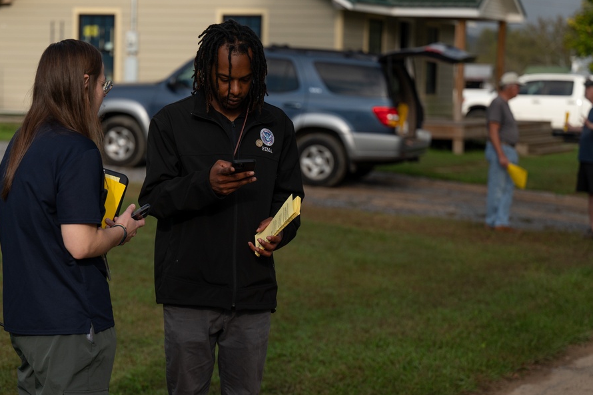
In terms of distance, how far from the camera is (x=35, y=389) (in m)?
3.11

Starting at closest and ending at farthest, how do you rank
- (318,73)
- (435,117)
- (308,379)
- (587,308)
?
(308,379) → (587,308) → (318,73) → (435,117)

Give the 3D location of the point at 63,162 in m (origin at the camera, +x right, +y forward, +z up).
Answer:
(-0.77, 2.93, 0.12)

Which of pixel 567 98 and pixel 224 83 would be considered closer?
pixel 224 83

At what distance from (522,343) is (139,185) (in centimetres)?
799

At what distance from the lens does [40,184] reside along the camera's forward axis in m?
2.93

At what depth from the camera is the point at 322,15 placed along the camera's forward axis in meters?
20.4

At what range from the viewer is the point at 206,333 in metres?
3.49

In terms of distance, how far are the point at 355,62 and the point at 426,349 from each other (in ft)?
28.5

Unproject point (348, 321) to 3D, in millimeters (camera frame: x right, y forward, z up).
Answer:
(387, 6586, -925)

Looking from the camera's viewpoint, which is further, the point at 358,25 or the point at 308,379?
the point at 358,25

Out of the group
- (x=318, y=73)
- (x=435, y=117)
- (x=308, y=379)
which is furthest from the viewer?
(x=435, y=117)

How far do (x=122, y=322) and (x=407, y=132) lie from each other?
874cm

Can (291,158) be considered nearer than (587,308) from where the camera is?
Yes

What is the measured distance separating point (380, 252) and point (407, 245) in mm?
528

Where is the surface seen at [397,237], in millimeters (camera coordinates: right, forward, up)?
(1137, 9911, -454)

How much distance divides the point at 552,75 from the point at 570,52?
53.8 m

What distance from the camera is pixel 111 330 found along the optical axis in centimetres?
315

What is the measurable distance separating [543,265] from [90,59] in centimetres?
656

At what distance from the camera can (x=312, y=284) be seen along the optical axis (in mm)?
7658

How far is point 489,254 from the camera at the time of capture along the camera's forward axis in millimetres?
9202

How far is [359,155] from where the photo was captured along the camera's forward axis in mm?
13649

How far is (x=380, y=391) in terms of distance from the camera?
16.8 ft
